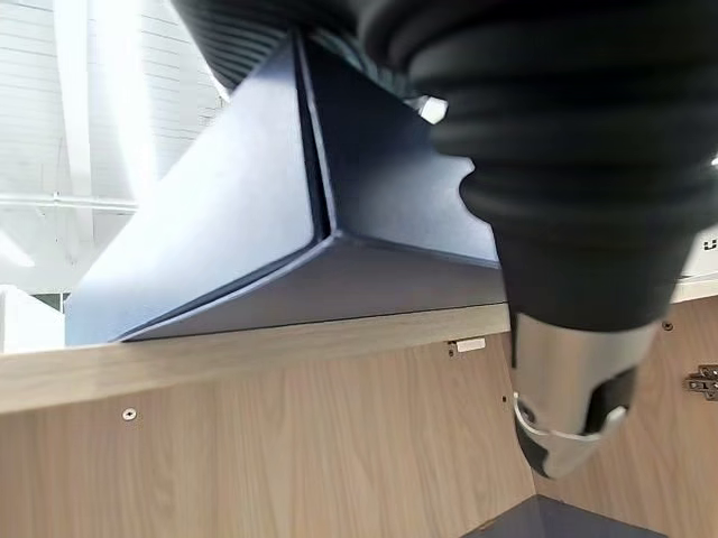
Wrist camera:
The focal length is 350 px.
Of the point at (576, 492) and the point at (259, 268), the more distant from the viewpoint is the point at (576, 492).
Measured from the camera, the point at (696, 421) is 47.7 cm away.
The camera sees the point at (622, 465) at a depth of 55.2 cm.
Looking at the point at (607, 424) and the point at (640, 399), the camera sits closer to the point at (607, 424).
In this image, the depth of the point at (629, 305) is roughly 6.3 cm.
